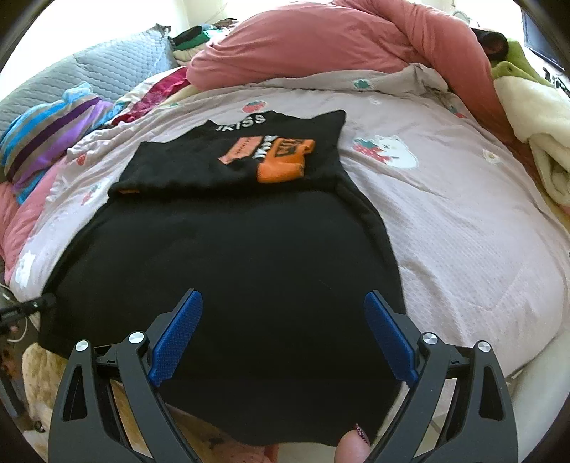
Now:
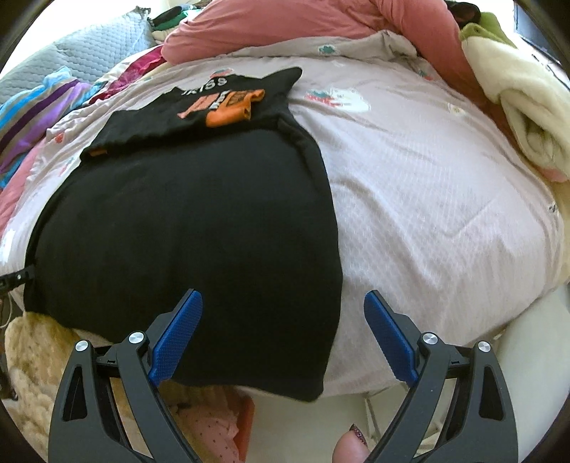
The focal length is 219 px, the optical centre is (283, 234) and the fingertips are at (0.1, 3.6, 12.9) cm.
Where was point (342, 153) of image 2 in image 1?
[404, 228]
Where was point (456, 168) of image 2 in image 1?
[497, 234]
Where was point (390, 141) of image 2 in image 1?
[442, 208]
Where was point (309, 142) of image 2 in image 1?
[375, 217]
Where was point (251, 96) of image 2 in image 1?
[303, 149]
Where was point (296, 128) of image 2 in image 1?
[359, 197]
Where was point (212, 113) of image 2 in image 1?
[262, 166]
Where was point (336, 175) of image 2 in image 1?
[401, 256]
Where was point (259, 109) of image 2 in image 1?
[312, 165]
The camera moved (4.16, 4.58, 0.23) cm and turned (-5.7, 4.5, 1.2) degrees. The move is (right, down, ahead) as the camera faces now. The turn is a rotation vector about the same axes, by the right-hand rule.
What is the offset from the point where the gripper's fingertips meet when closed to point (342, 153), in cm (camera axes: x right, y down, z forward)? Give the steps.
In image 1: (404, 228)
Lens distortion: too large to triangulate
Depth ≈ 18.0 cm
Right of the camera ≈ 5.2 cm
Down from the camera ≈ -7.2 cm
From the fingertips = (right, down, depth) - fingertips = (5.2, -7.2, 18.0) - (0.1, 3.6, 12.9) = (5.1, -10.8, 5.1) cm
Would closing now pinch that exact spot? no
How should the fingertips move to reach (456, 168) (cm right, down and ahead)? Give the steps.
In image 1: (497, 234)
Lens distortion: too large to triangulate
Depth ≈ 16.3 cm
Right of the camera ≈ 17.5 cm
Down from the camera ≈ -6.6 cm
From the fingertips = (right, down, depth) - fingertips = (17.5, -6.6, 16.3) - (0.1, 3.6, 12.9) = (17.4, -10.2, 3.4) cm
Would closing now pinch that exact spot? no
